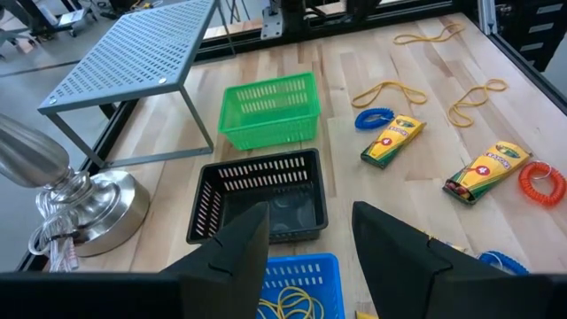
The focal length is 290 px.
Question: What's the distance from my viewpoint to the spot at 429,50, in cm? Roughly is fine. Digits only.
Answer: 55

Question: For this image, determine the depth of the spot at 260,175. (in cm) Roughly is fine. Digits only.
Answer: 38

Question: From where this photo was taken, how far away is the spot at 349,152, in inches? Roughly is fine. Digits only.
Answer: 16

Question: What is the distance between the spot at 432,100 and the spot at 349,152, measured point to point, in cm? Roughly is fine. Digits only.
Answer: 17

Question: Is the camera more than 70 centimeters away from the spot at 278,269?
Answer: no

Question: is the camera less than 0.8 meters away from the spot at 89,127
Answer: yes

